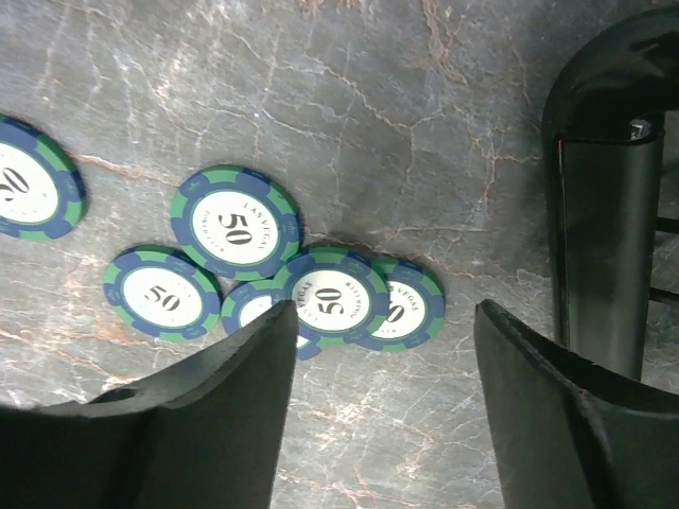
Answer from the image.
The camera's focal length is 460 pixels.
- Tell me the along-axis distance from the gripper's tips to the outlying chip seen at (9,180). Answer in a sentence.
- The remaining forward travel before the fingers are even with the outlying chip seen at (9,180) is 2.1 centimetres.
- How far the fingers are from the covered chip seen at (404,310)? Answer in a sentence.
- From the fingertips, the distance to the covered chip seen at (404,310) comes to 1.2 centimetres.
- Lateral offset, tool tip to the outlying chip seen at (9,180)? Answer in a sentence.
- Lining my fingers up with the outlying chip seen at (9,180) takes a sideways move of 11.1 centimetres to the left.
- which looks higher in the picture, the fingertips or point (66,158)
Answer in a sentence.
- In the picture, point (66,158) appears higher than the fingertips.
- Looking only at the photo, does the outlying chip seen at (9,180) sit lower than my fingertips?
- No.
